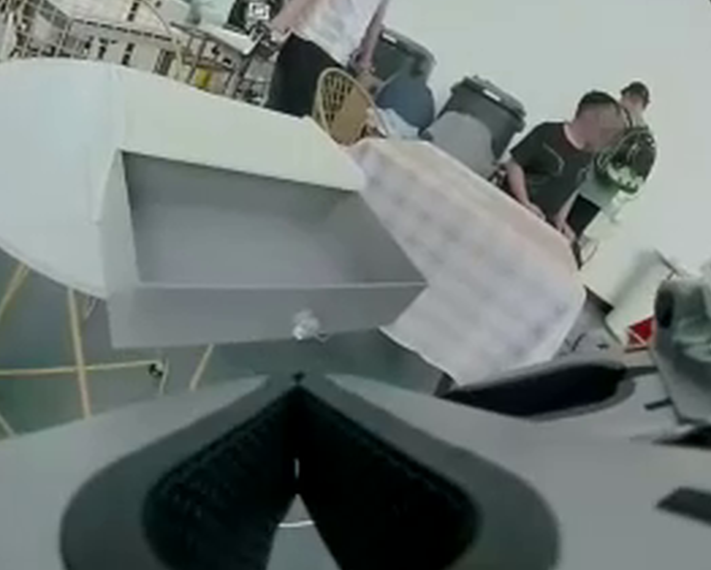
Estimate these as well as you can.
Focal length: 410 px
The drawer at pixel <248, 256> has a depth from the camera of 33 centimeters.
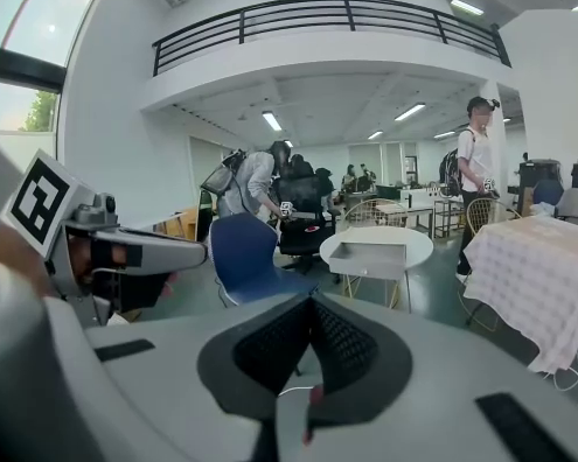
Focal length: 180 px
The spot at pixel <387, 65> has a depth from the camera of 140 centimeters.
